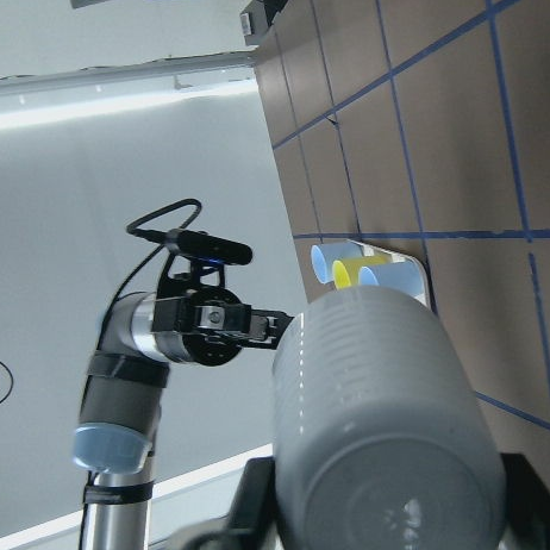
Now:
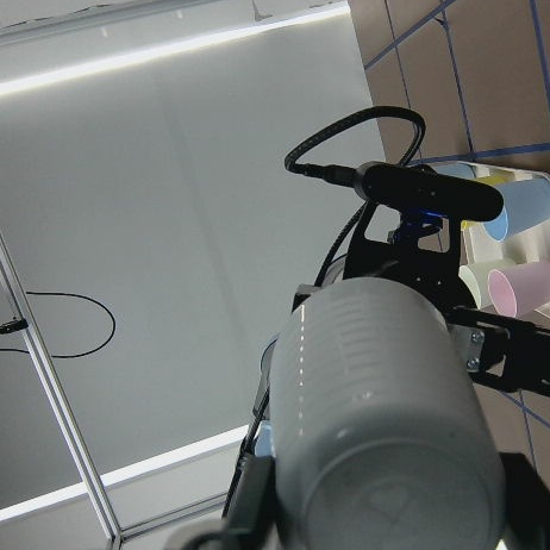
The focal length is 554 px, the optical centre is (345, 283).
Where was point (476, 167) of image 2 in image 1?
[363, 246]
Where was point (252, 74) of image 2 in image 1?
[169, 143]
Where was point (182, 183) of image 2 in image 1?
[93, 243]
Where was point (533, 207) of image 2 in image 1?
[405, 285]
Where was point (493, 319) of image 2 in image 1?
moved
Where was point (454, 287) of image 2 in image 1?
moved
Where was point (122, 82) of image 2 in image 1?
[37, 144]
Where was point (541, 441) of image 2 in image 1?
hidden
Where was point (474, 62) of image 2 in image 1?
[359, 159]
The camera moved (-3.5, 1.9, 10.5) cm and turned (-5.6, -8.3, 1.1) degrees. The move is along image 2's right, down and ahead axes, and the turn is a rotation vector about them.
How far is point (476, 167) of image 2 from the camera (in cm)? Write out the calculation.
Same point in image 1: (363, 246)
Lens distortion: small
Without the rotation = (363, 246) rotated by (5.6, 8.3, -1.1) degrees = (444, 189)
Disparity in x = 444 - 476 = -32 px
Pixels from centre = 444 - 345 = 99 px
Depth = (focal length * move right - pixels from centre * move ahead) / disparity = (554 * (-3.5) - 99 * 10.5) / (-32) = (-1939 - 1039.5) / (-32) = -2978.5 / (-32) = 93.1 cm
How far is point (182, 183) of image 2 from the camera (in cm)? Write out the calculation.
Same point in image 1: (93, 243)
Lens distortion: small
Without the rotation = (93, 243) rotated by (5.6, 8.3, -1.1) degrees = (181, 195)
Disparity in y = 195 - 183 = 12 px
Pixels from centre = 195 - 283 = -88 px
Depth = (focal length * move down - pixels from centre * move ahead) / disparity = (554 * 1.9 - (-88) * 10.5) / 12 = (1052.6 - (-924)) / 12 = 1976.6 / 12 = 164.7 cm
